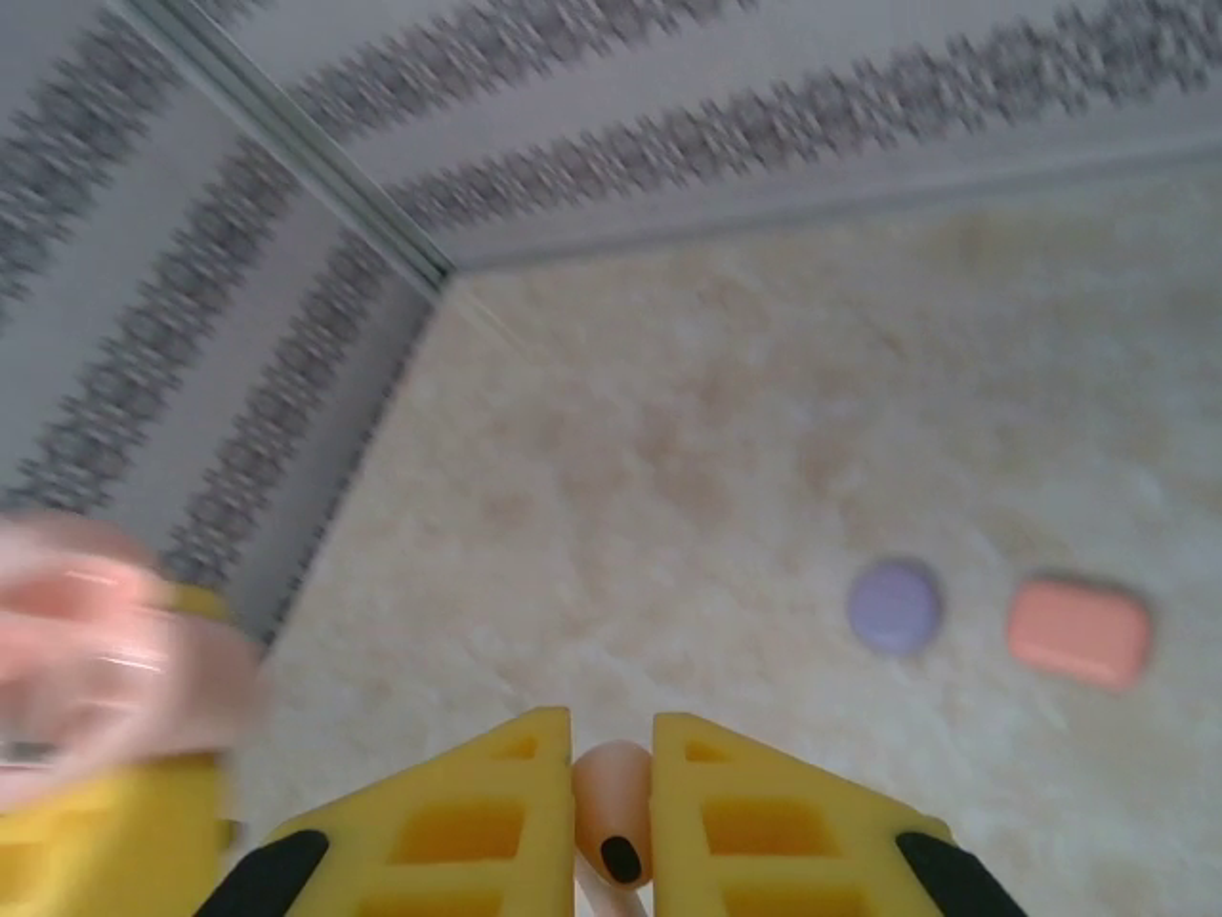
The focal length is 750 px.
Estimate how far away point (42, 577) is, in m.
0.11
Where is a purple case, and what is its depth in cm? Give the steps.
Position in the image: (894, 604)
Endpoints: (846, 606), (944, 606)
Apparent span = 944 − 846 = 98 px
Actual span ≈ 5.1 cm
Distance = focal length × actual span ÷ apparent span = 750 × 5.1 ÷ 98 = 39.0 cm
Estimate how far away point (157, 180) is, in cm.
66.7
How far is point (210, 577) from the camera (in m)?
0.73
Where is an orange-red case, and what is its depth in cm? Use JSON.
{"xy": [1081, 633], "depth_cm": 35.8}
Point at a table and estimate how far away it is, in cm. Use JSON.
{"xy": [726, 440], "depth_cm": 54.7}
